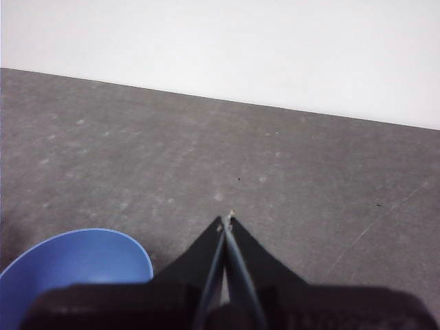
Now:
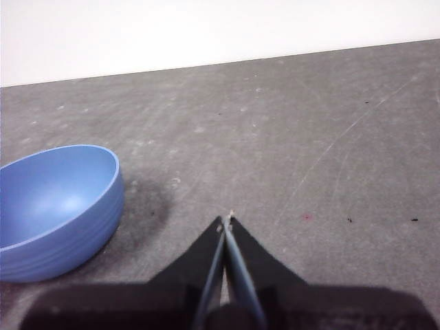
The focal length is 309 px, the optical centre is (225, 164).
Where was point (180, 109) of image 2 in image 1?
[201, 161]
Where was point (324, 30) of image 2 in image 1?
[350, 98]
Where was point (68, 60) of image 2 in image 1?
[91, 61]
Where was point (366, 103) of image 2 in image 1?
[378, 206]
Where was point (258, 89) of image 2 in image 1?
[278, 154]
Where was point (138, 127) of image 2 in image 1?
[159, 175]
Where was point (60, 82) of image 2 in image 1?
[79, 82]
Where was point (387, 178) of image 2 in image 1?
hidden
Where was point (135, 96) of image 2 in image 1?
[157, 127]
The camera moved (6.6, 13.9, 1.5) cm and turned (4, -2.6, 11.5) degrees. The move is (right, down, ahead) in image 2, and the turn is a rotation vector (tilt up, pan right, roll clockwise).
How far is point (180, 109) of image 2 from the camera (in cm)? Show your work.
Same point in image 1: (201, 161)
Lens distortion: small
With the camera's turn undone = (201, 161) rotated by (-4, 2.6, -11.5) degrees = (217, 186)
Disparity in y = 186 - 109 = 77 px
Pixels from centre = 186 - 164 = 22 px
Depth = (focal length * move down - pixels from centre * move ahead) / disparity = (309 * 13.9 - 22 * 1.5) / 77 = (4295.1 - 33) / 77 = 4262.1 / 77 = 55.4 cm
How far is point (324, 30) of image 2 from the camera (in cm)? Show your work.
Same point in image 1: (350, 98)
Lens distortion: small
With the camera's turn undone = (350, 98) rotated by (-4, 2.6, -11.5) degrees = (351, 94)
Disparity in y = 94 - 30 = 64 px
Pixels from centre = 94 - 164 = -70 px
Depth = (focal length * move down - pixels from centre * move ahead) / disparity = (309 * 13.9 - (-70) * 1.5) / 64 = (4295.1 - (-105)) / 64 = 4400.1 / 64 = 68.8 cm
